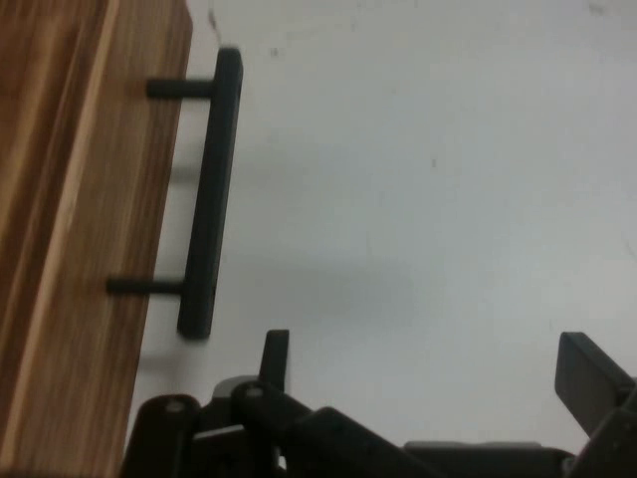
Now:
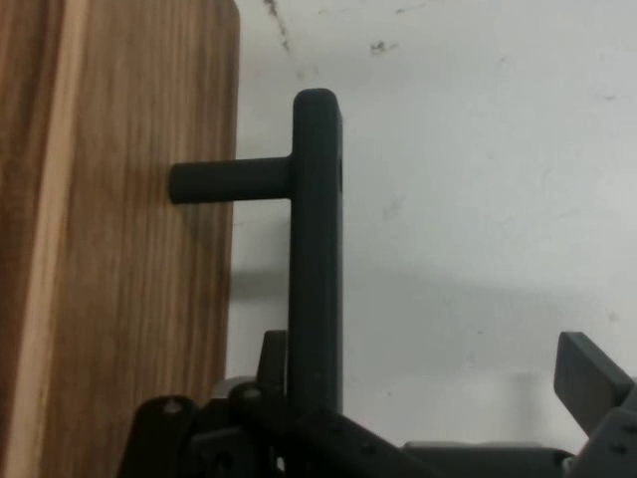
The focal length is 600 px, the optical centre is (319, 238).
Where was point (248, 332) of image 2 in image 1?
[177, 199]
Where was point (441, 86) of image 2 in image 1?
[308, 77]
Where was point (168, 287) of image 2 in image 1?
[139, 138]
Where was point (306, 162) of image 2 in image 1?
[221, 81]
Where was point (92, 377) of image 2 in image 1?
[105, 145]
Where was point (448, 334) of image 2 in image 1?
[295, 205]
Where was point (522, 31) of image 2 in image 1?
[355, 53]
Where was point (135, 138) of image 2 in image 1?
[135, 52]
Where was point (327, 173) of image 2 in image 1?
[232, 88]
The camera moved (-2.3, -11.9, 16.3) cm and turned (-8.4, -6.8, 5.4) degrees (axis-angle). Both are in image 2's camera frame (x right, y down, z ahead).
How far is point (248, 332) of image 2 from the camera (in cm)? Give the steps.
Match in image 1: (177, 199)
Lens distortion: small
Corrected for the turn = (177, 199) rotated by (8.4, 6.8, -5.4) degrees = (241, 121)
Shift in y = 121 - 332 = -211 px
Pixels from centre = 121 - 238 = -117 px
Depth = (focal length * move down - pixels from centre * move ahead) / shift = (600 * (-11.9) - (-117) * 16.3) / (-211) = (-7140 - (-1907.1)) / (-211) = -5232.9 / (-211) = 24.8 cm
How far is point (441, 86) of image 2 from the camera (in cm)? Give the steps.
Match in image 1: (308, 77)
Lens distortion: small
Corrected for the turn = (308, 77) rotated by (8.4, 6.8, -5.4) degrees = (360, -24)
Shift in y = -24 - 86 = -110 px
Pixels from centre = -24 - 238 = -262 px
Depth = (focal length * move down - pixels from centre * move ahead) / shift = (600 * (-11.9) - (-262) * 16.3) / (-110) = (-7140 - (-4270.6)) / (-110) = -2869.4 / (-110) = 26.1 cm
